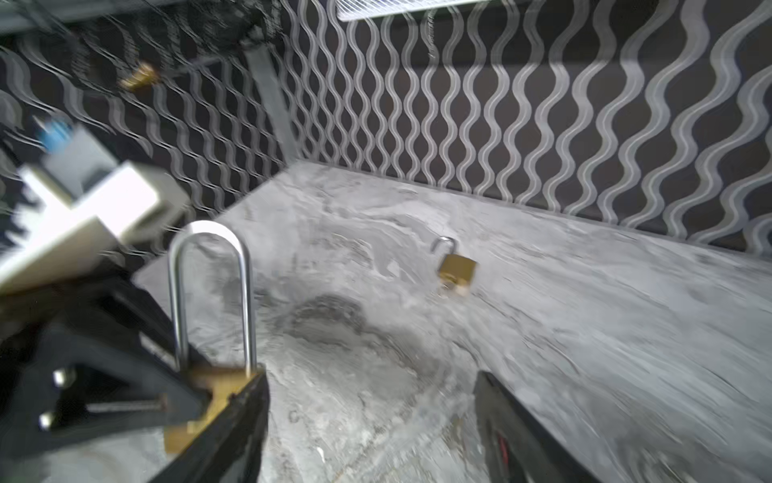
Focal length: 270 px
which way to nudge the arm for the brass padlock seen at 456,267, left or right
Right.
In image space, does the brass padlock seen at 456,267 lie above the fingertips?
Yes.
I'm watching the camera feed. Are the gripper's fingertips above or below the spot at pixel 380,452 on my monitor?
Above.
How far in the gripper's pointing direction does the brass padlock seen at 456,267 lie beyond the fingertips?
28.0 centimeters.
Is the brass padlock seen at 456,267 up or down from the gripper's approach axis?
Down.
